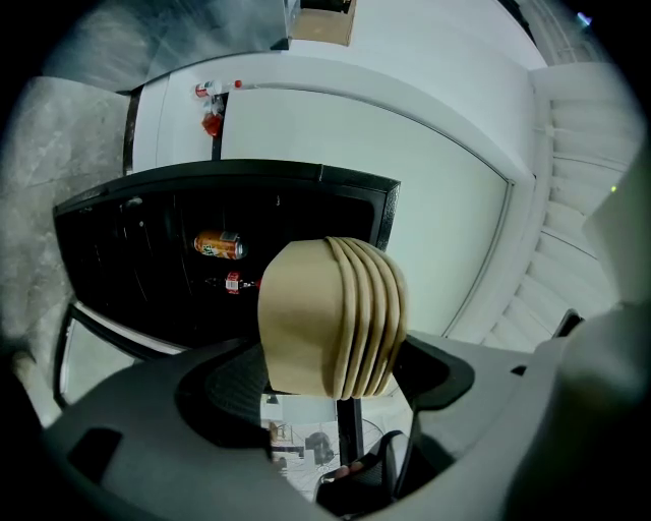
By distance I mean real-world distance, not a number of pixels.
Measure how far the spot at pixel [309, 270] and the spot at pixel [301, 120] are from each other.
The distance is about 0.850 m.
How big is the depth gap between the spot at pixel [383, 243] and the spot at pixel [309, 270]?
Estimated 0.152 m.
Which sits further from the lens, the spot at pixel [301, 285] or the spot at pixel [301, 120]?
The spot at pixel [301, 120], I'd say.
What's the range from the camera to the spot at pixel [466, 245]?
Its depth is about 1.005 m.
Can you tell me whether the spot at pixel [400, 296] or the spot at pixel [450, 288] is closer to the camera?
It looks like the spot at pixel [400, 296] is nearer.
